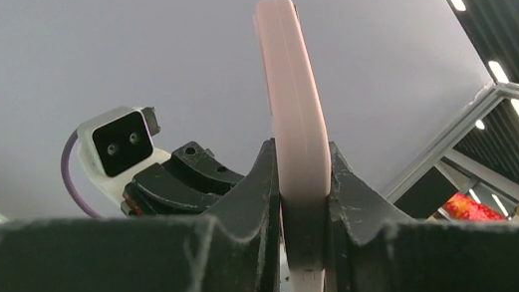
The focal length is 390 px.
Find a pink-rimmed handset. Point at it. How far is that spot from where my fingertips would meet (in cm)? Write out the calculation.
Where the fingertips would meet: at (305, 148), depth ≈ 14.9 cm
Pink-rimmed handset: at (303, 155), depth ≈ 9.3 cm
Forward = object depth - fingertip depth = 9.3 - 14.9 = -5.6 cm
Right of the fingertips ≈ 0.0 cm
Down from the fingertips ≈ -0.5 cm
Straight-line distance = sqrt(forward^2 + right^2 + down^2) = sqrt((-5.6)^2 + 0.0^2 + (-0.5)^2) = 5.6 cm
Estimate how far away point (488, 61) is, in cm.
325.3
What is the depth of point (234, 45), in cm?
77.7
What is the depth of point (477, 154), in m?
5.058
